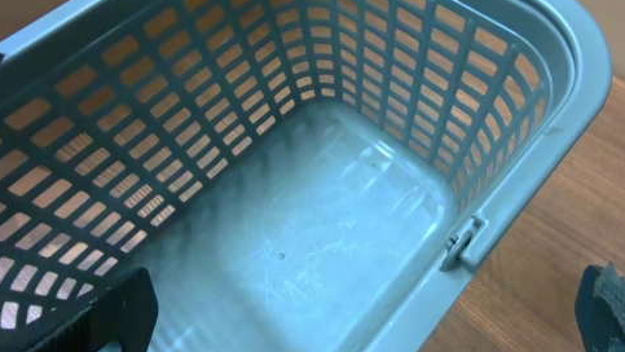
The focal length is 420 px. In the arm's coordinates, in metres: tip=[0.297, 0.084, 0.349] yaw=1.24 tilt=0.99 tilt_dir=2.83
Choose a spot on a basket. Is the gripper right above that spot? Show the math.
Basket: at (280, 123)
Where the gripper would land: (370, 334)
Offset right in the image ≈ -0.114 m
Offset up in the image ≈ 0.252 m
Image right, in the arm's axes = (cos(yaw), sin(yaw)) = (cos(1.24), sin(1.24)) = (0.325, 0.946)
Image up, in the arm's axes = (-sin(yaw), cos(yaw)) = (-0.946, 0.325)
Move = offset right × image right + offset up × image up = -0.114 × (0.325, 0.946) + 0.252 × (-0.946, 0.325) = (-0.275, -0.026) m
New position = tip + move = (0.297, 0.084) + (-0.275, -0.026) = (0.022, 0.058) m
Length of the move = √((-0.275)² + (-0.026)²) = 0.276 m
Lined up (within 0.02 m)? 0.276 ≥ 0.02, so no
